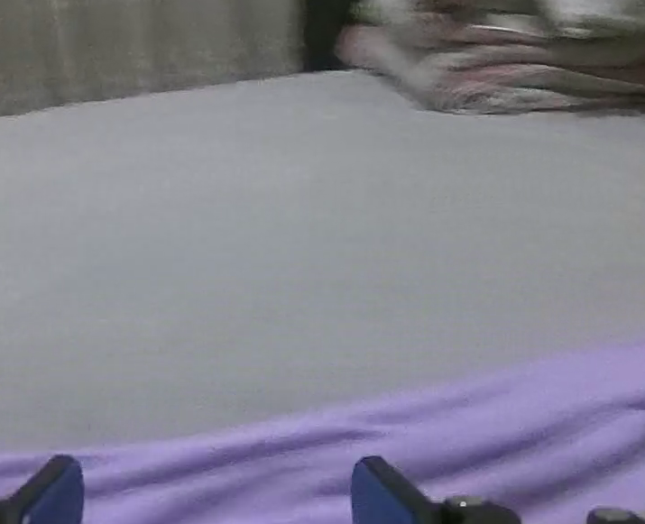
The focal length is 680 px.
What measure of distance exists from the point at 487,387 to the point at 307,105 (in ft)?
2.81

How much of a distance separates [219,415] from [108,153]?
634mm

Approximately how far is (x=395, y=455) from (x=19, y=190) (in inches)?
23.17

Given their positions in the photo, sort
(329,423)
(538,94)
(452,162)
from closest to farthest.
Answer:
(329,423) → (452,162) → (538,94)

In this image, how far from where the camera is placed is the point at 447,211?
53.6 centimetres

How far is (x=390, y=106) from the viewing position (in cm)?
102.0

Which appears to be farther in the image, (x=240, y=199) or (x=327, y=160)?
(x=327, y=160)

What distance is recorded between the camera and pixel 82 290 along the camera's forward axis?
41.9cm

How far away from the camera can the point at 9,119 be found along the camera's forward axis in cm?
127.5

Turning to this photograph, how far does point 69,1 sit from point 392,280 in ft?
7.07

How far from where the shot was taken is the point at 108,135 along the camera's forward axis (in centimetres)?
95.1

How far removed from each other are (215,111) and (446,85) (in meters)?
0.38

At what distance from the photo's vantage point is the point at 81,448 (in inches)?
10.29

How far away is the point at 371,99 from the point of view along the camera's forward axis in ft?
3.64

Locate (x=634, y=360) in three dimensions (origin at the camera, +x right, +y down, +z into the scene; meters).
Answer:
(0.158, 0.046, 0.311)

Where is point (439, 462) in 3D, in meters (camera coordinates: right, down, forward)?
(0.046, 0.074, 0.245)

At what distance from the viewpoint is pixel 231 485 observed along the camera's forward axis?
23.8 centimetres

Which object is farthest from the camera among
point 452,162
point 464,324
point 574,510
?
point 452,162

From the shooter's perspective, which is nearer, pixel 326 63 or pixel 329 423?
pixel 329 423

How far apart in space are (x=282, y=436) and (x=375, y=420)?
41mm

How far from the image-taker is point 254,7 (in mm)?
2326

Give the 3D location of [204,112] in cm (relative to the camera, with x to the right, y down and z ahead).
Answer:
(-19.1, -25.0, 109.4)
